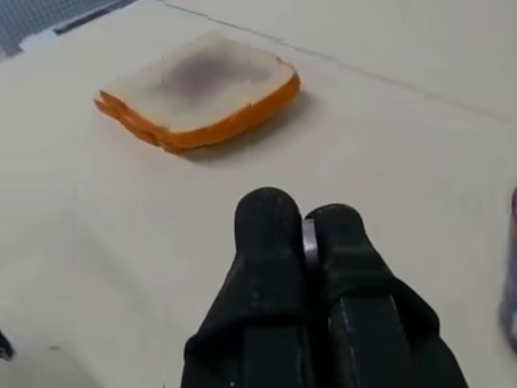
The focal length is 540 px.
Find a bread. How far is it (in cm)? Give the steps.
Position in the image: (219, 87)
Edge pixels: (132, 131), (276, 57)
Span in the image = sqrt((276 - 132)^2 + (131 - 57)^2) = 162 px
True span: about 10.9 cm
Distance from the camera = focal length * true span / span in the image = 540 * 10.9 / 162 = 36.3 cm
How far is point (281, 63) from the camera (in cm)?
35.4
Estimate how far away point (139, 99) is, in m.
0.36
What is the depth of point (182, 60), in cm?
39.3
